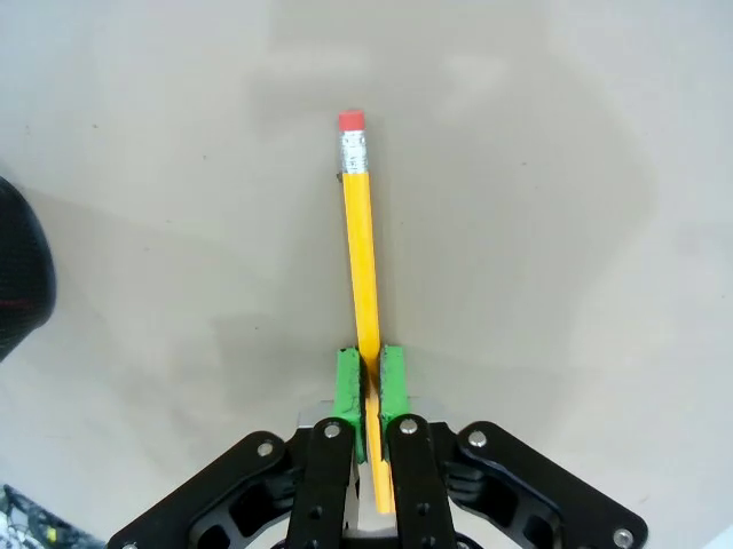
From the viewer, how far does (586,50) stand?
9.5 centimetres

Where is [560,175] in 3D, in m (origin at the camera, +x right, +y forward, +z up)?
(0.059, 0.114, 0.033)

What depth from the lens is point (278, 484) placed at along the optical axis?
0.092 m

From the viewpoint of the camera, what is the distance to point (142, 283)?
14.0 centimetres

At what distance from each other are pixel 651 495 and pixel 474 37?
279 millimetres

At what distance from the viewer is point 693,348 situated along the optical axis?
5.63 inches

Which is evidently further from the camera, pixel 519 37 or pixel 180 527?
pixel 519 37

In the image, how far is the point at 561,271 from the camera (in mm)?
130

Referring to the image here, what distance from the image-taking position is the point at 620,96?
0.329 ft

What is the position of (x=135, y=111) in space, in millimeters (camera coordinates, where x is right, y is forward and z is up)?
(-74, 110, 55)

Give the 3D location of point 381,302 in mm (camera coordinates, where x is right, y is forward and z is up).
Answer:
(5, 139, -6)

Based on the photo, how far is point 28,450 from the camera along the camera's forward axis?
21.4 centimetres

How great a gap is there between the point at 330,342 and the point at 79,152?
115 mm

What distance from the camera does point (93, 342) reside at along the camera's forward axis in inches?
6.15

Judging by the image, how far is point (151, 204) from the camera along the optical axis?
0.125 meters

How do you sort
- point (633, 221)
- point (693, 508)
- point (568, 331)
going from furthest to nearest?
point (693, 508), point (568, 331), point (633, 221)

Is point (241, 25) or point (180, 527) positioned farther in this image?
point (241, 25)

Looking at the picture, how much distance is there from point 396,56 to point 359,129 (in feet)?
0.077

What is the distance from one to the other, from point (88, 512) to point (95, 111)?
31.7 cm

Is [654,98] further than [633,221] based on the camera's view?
No

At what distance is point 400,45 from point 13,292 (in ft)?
0.527

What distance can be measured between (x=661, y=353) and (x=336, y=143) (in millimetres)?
155

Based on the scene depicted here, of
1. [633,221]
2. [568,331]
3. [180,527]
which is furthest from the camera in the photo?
[568,331]
